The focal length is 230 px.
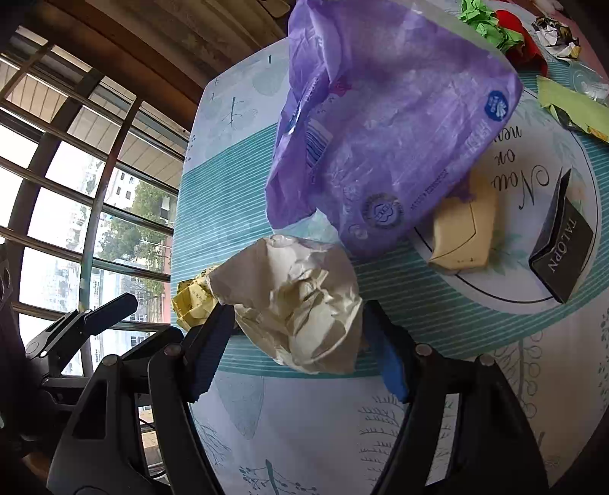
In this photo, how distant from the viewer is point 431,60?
2.58 inches

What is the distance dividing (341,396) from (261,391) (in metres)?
0.06

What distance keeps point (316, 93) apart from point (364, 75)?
0.02m

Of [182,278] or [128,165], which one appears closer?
[182,278]

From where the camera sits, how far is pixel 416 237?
0.432ft

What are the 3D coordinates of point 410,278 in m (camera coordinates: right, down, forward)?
(0.067, 0.024, 0.128)

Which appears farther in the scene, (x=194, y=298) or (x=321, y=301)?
(x=194, y=298)

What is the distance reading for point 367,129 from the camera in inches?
3.82

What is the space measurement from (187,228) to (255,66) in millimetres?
262

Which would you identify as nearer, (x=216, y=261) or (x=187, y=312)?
(x=187, y=312)

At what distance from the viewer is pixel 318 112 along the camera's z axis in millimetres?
101

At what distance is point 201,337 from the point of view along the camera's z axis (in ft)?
0.27

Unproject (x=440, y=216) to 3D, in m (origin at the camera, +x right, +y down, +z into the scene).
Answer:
(0.073, -0.011, 0.105)

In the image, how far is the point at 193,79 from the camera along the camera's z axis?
1.805ft

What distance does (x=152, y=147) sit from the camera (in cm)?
50.6

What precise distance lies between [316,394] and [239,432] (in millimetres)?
93

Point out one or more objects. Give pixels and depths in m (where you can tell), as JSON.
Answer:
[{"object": "white crumpled paper ball", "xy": [300, 300], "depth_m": 0.105}, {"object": "purple plastic bag", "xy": [380, 126], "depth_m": 0.093}, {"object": "tan box", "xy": [462, 232], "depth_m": 0.098}, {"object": "black carton", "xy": [561, 251]}, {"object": "green wrapper", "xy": [574, 106]}]

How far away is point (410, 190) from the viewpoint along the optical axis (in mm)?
94
